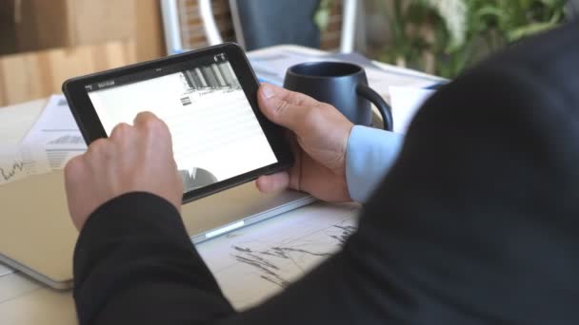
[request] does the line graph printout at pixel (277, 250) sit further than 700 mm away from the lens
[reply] Yes.
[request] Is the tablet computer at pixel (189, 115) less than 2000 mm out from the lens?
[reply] Yes.
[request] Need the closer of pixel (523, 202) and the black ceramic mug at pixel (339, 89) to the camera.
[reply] Pixel (523, 202).
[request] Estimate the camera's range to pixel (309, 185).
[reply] 1135 mm.
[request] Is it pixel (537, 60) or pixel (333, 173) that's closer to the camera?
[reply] Pixel (537, 60).
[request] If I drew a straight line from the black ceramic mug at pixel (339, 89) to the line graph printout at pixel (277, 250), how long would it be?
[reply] 228 mm.
